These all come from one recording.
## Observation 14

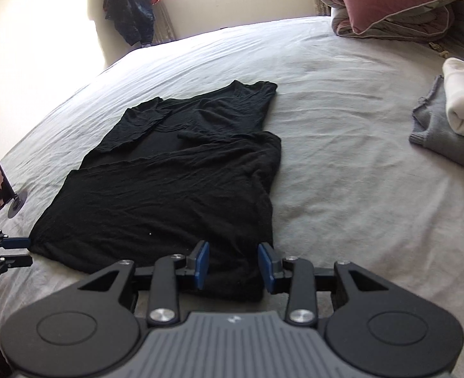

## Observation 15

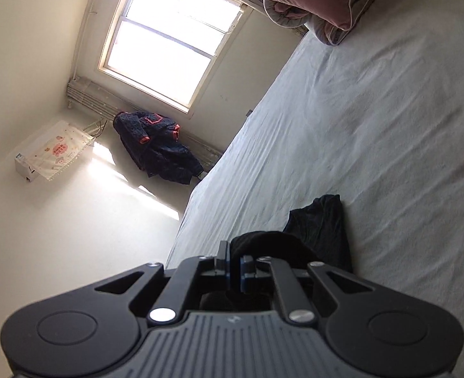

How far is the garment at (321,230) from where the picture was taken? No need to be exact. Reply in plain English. 278 mm or so.
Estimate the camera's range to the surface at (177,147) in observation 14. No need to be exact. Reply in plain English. Estimated at 338 mm.
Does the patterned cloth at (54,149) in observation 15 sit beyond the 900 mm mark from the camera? Yes.
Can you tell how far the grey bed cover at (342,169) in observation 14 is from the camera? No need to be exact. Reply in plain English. The camera is 230 mm from the grey bed cover at (342,169) in observation 14.
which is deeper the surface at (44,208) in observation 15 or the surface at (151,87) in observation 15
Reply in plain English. The more distant is the surface at (151,87) in observation 15.
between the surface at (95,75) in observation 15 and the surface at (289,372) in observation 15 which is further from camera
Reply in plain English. Probably the surface at (95,75) in observation 15.
